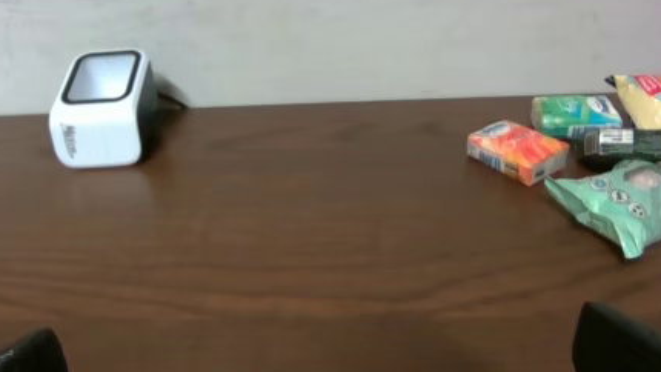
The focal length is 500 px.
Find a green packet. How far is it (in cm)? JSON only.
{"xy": [637, 203], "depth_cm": 35.2}
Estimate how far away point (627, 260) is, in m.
0.350
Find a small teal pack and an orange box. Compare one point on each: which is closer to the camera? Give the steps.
Small teal pack: pixel (567, 114), depth ≈ 47.5 cm
Orange box: pixel (523, 152), depth ≈ 42.4 cm
Comparison: 42.4 < 47.5
Closer to the camera: orange box
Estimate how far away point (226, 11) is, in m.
0.562
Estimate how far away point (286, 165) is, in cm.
49.0
